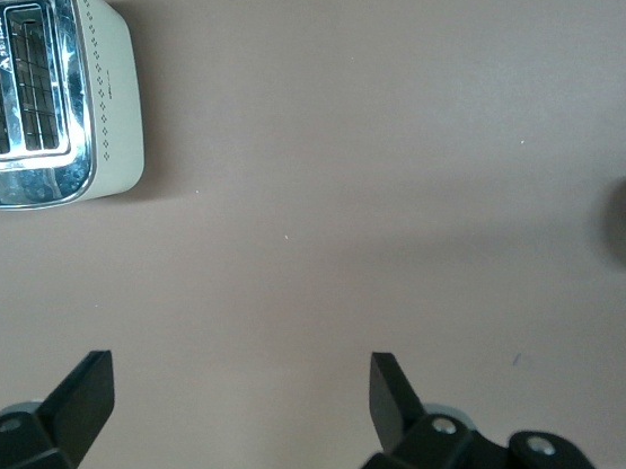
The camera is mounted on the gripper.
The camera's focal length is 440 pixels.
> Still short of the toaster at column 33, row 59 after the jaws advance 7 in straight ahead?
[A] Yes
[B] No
A
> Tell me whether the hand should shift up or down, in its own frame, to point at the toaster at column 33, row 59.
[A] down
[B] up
B
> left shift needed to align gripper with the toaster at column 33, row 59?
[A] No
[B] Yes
B
